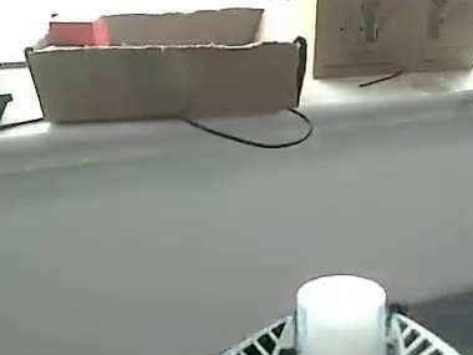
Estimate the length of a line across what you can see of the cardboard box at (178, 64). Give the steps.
True size ≈ 18.4 cm
Opposite edges: (32, 72), (305, 58)
Size in the image = √((305 − 32)² + (72 − 58)²) = 273 px
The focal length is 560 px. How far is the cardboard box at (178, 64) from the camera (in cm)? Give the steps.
Depth = focal length × true size / size in the image = 560 × 18.4 / 273 = 37.7 cm
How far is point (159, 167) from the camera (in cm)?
45.6
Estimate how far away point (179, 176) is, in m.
0.468
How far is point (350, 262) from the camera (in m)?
0.592
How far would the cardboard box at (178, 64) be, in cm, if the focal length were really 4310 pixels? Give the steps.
Depth = focal length × true size / size in the image = 4310 × 18.4 / 273 = 290.5 cm
